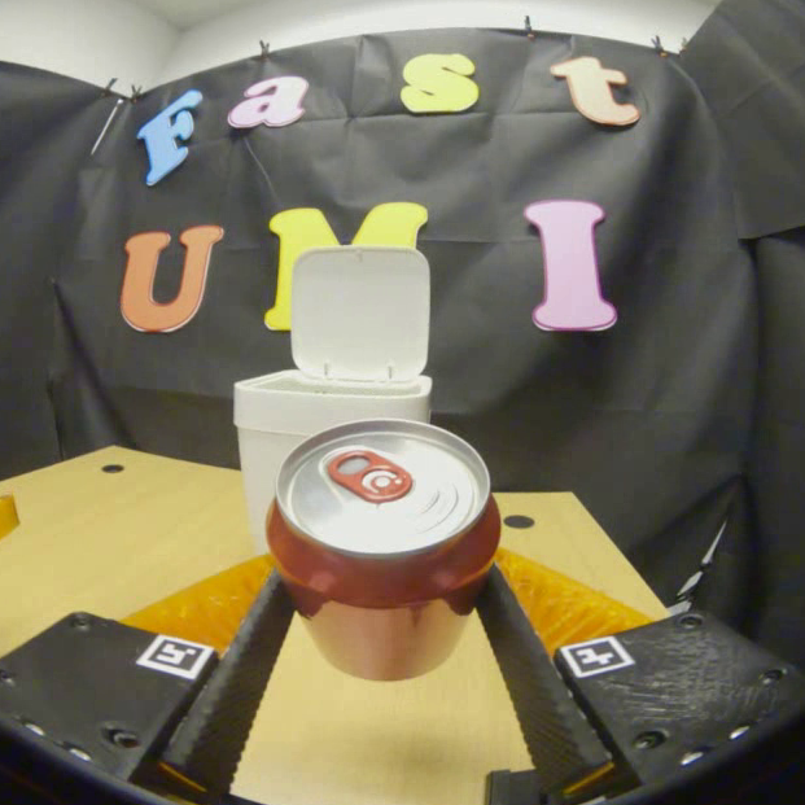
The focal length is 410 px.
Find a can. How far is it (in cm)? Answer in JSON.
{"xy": [381, 528], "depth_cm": 9.7}
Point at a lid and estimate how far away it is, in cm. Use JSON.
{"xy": [359, 281], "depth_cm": 54.4}
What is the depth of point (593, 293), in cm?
70.1
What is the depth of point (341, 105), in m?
0.832
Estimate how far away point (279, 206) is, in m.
0.859
